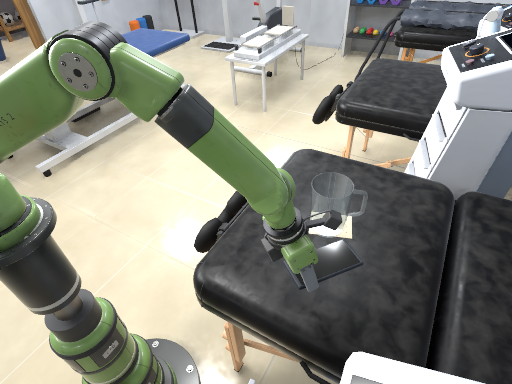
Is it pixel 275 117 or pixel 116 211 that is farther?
pixel 275 117

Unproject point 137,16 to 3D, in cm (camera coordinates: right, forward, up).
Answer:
(-183.4, 492.0, 271.6)

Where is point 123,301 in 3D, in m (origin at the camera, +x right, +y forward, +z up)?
(-0.629, 1.509, -0.520)

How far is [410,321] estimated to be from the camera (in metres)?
0.702

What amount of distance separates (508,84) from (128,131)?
2.623m

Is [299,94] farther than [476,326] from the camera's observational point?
Yes

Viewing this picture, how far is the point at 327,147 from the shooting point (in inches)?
95.18

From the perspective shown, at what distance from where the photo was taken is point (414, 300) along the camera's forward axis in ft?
2.424

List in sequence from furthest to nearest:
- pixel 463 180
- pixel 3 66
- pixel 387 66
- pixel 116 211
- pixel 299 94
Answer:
pixel 3 66 → pixel 299 94 → pixel 116 211 → pixel 387 66 → pixel 463 180

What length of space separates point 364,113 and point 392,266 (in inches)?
35.87

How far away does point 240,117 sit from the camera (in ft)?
9.376

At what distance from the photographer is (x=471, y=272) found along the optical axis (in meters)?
0.788

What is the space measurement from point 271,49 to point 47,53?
105.27 inches

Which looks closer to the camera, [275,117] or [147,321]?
[147,321]

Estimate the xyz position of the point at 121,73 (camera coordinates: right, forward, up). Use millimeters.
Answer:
(-145, 343, 128)

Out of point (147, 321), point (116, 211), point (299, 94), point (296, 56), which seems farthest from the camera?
point (296, 56)

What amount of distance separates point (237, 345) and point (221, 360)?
28.0 cm

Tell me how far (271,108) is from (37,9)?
124.40 inches

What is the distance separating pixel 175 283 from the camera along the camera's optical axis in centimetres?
157.0

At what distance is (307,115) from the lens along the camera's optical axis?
2.822 meters

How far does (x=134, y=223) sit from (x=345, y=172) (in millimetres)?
1332

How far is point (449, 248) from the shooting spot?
89.0 cm

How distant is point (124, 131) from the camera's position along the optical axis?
9.092ft
